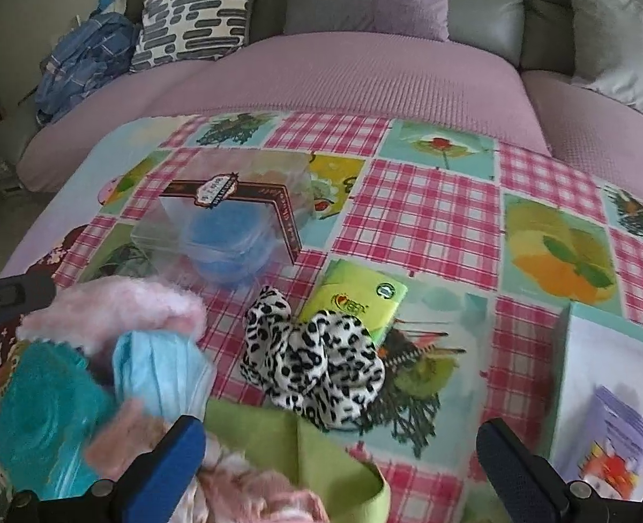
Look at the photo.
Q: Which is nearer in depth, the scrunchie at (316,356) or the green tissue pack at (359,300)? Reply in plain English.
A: Measured from the camera, the closer of the scrunchie at (316,356) and the green tissue pack at (359,300) is the scrunchie.
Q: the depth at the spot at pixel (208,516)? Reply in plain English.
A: Measured from the camera, the spot at pixel (208,516) is 9.8cm away.
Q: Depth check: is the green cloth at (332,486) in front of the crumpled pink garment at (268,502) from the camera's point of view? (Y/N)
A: N
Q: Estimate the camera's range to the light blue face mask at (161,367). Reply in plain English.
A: Looking through the camera, the light blue face mask at (161,367) is about 14.1cm away.
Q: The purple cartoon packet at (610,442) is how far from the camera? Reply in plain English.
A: The z-distance from the camera to the purple cartoon packet at (610,442) is 11.0cm.
